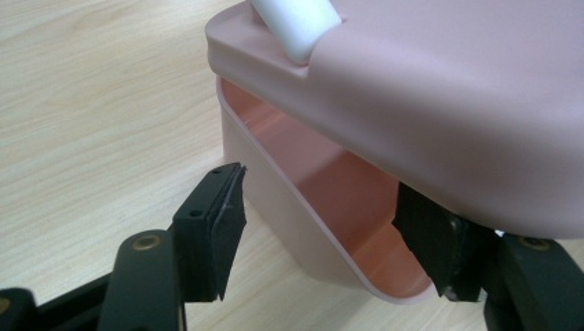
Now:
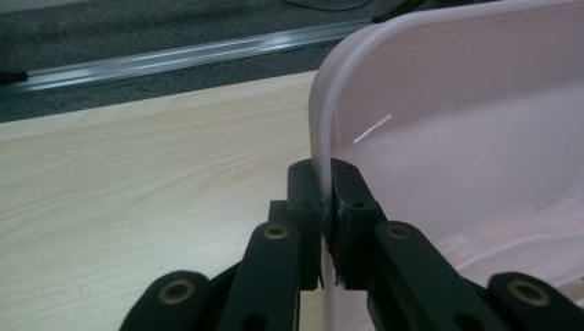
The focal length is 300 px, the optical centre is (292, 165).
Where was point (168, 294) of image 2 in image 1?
on the gripper
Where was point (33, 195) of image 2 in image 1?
out of view
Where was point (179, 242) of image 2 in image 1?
[61, 79]
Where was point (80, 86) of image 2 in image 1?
out of view
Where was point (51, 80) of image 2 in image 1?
out of view
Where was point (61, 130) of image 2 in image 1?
out of view
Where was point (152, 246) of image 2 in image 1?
[28, 86]
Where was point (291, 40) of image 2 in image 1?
out of view
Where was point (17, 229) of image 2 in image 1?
out of view
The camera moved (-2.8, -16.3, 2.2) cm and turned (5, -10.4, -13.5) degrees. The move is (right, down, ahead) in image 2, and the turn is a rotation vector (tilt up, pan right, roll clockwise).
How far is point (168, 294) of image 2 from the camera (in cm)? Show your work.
Same point in image 1: it moves with the camera, so can't triangulate
Estimated depth ≈ 5.7 cm
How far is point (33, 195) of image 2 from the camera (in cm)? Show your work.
Same point in image 1: out of view, so can't triangulate
Estimated depth ≈ 27.5 cm
